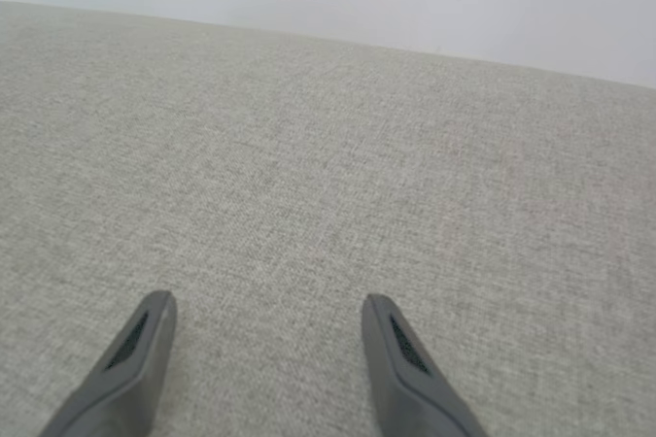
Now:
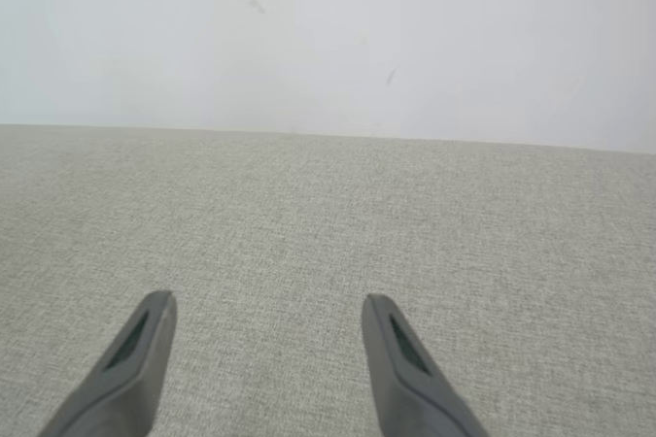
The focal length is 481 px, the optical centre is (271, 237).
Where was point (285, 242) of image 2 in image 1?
[276, 168]
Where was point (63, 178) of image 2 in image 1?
[9, 53]
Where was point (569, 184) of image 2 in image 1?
out of view
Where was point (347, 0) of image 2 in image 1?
out of view
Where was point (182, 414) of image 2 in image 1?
out of view
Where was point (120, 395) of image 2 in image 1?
on the gripper
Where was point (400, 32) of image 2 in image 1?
out of view
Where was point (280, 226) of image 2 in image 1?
[275, 145]
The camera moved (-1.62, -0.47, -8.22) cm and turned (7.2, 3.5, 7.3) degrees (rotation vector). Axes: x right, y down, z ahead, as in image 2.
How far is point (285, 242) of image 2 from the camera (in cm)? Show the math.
Match in image 1: (276, 168)
Lens distortion: small
Corrected for the turn = (276, 168) rotated by (-7.2, -3.5, -7.3) degrees = (242, 230)
Disparity in x = 242 - 285 = -43 px
Pixels from centre = 242 - 271 = -29 px
Depth = (focal length × move right - pixels from centre × move ahead) / disparity = (481 × (-1.62) - (-29) × (-8.22)) / (-43) = (-779.22 - 238.38) / (-43) = -1017.6 / (-43) = 23.7 cm
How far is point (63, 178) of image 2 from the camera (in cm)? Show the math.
Match in image 1: (9, 53)
Lens distortion: small
Corrected for the turn = (9, 53) rotated by (-7.2, -3.5, -7.3) degrees = (-38, 150)
Disparity in x = -38 - 63 = -101 px
Pixels from centre = -38 - 271 = -309 px
Depth = (focal length × move right - pixels from centre × move ahead) / disparity = (481 × (-1.62) - (-309) × (-8.22)) / (-101) = (-779.22 - 2539.98) / (-101) = -3319.2 / (-101) = 32.9 cm
